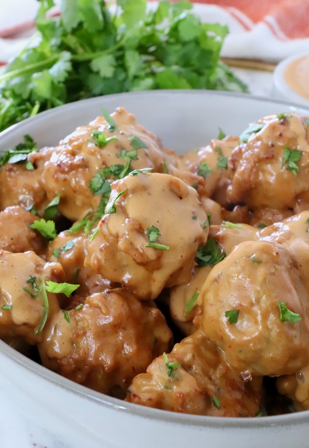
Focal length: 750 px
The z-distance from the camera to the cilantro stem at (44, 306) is 278 millimetres.
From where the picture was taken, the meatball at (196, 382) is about 263 millimetres away.
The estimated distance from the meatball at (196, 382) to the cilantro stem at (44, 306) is 62 millimetres.
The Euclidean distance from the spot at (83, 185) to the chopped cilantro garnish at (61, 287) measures 56 millimetres.
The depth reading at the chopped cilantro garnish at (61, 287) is 280 millimetres.
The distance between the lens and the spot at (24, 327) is 274 millimetres.
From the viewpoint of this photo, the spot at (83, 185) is 319 millimetres away.
